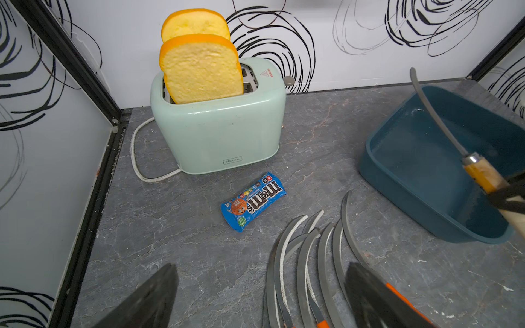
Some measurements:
Question: What forward advance puts the fingertips level with the toaster at pixel (223, 133), in centimeters? Reply in plain English.
Answer: The gripper's remaining advance to be level with the toaster at pixel (223, 133) is 23.5 centimeters.

Question: How far do I need to slide sideways to line up with the toaster at pixel (223, 133), in centimeters? Reply in plain English.
Answer: Lining my fingers up with the toaster at pixel (223, 133) takes a sideways move of 6.3 centimeters left.

